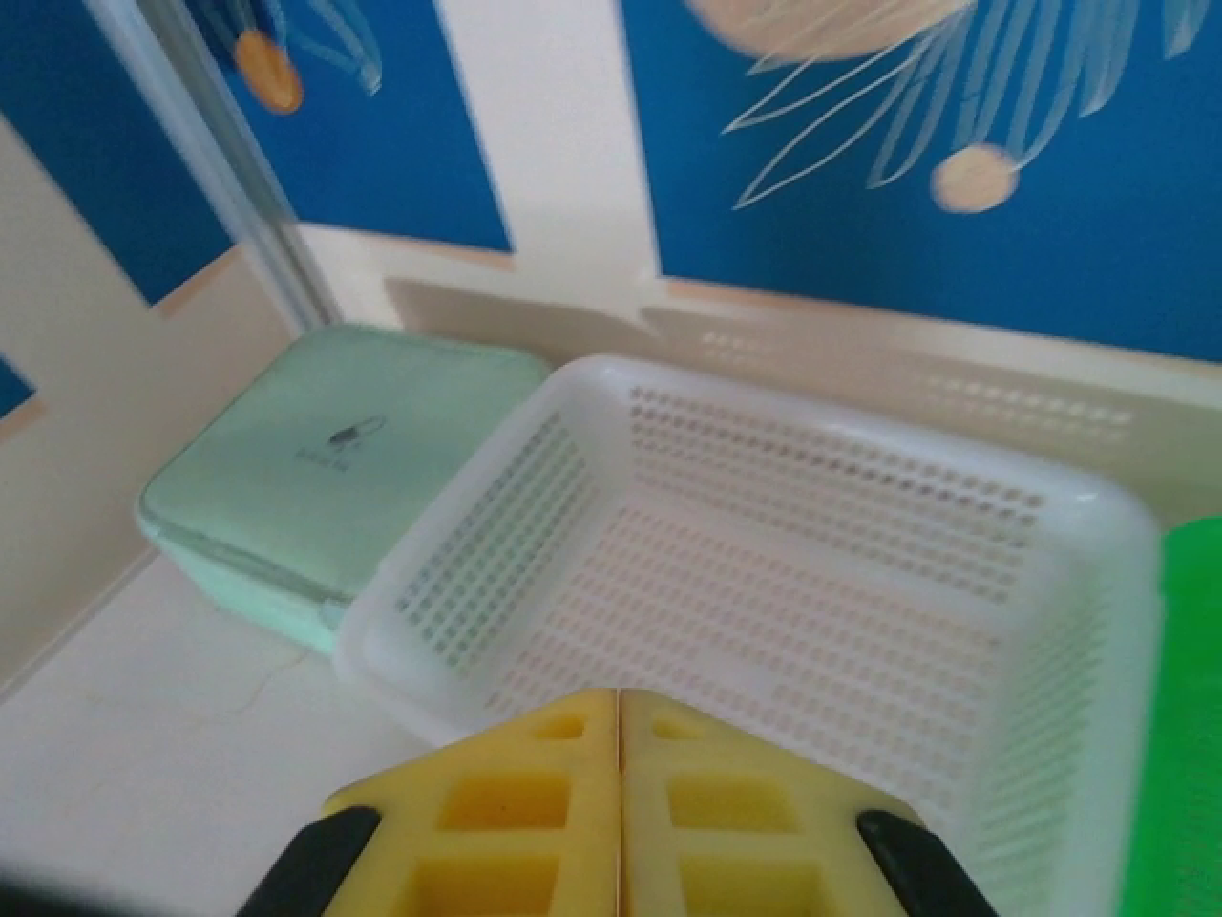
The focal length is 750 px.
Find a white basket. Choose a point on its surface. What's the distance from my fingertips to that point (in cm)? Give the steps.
Where the fingertips would meet: pixel (618, 726), depth ≈ 9.4 cm
White basket: pixel (919, 606), depth ≈ 44.5 cm
Forward = object depth - fingertip depth = 44.5 - 9.4 = 35.1 cm
Right of the fingertips ≈ 18.4 cm
Down from the fingertips ≈ 5.4 cm
Straight-line distance = √(forward² + right² + down²) = √(35.1² + 18.4² + 5.4²) = 40.0 cm
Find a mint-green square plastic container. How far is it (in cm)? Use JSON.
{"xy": [287, 501], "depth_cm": 48.8}
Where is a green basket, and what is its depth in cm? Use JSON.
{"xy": [1177, 835], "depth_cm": 30.7}
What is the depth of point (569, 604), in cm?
49.4
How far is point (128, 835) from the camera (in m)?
0.449
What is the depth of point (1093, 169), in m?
0.340
